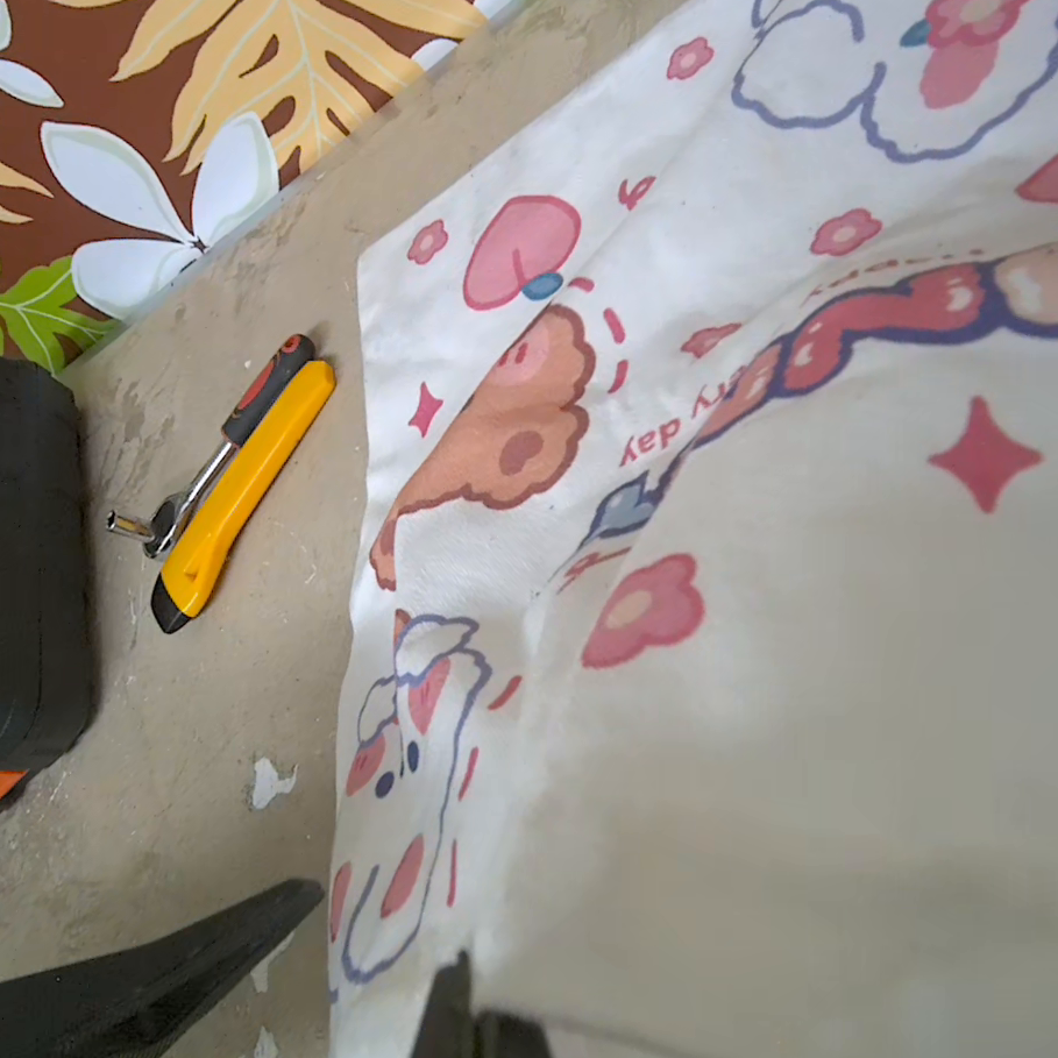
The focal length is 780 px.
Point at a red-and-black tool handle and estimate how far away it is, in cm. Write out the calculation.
Position in the image: (298, 348)
Opposite edges: (227, 439), (309, 338)
Size in pixels = sqrt((309 - 227)^2 + (439 - 338)^2) = 130 px
Physical size: about 6.8 cm
Distance from the camera = focal length * physical size / size in pixels = 780 * 6.8 / 130 = 40.8 cm
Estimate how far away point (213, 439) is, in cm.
46.0
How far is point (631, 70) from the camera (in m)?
0.321
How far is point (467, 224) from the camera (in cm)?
36.3
